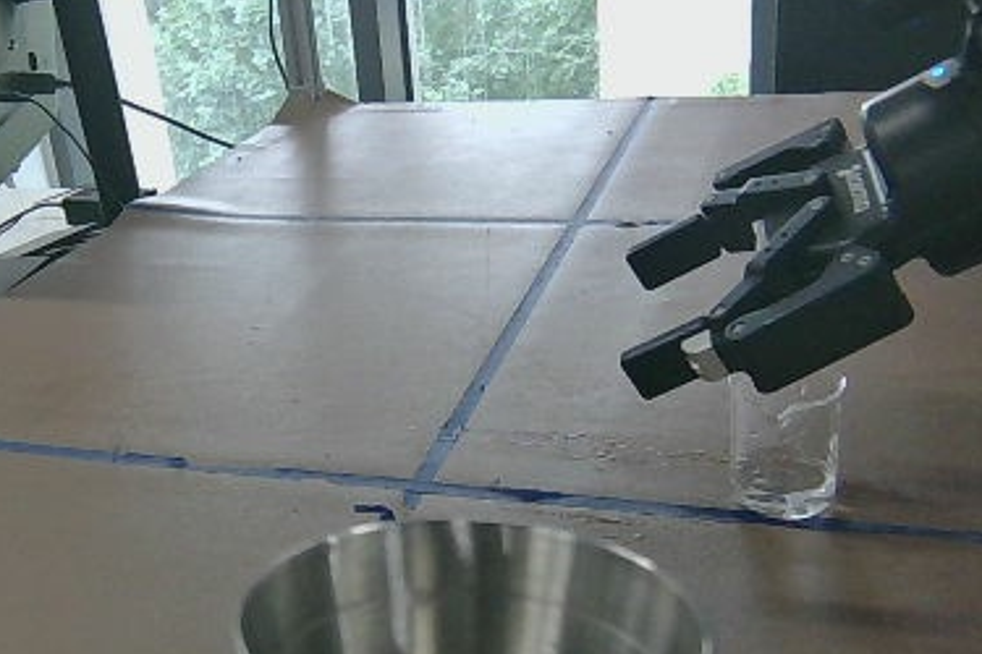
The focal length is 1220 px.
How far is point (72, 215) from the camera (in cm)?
124.4
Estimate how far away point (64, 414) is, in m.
0.72
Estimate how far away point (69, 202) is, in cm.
125.1
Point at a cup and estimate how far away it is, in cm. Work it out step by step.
Location: (792, 453)
Opposite edges: (731, 447), (838, 443)
Size in the image = √((838 - 731)² + (447 - 443)²) = 107 px
Actual size ≈ 4.5 cm
Depth = focal length × actual size / size in the image = 1220 × 4.5 / 107 = 51.3 cm
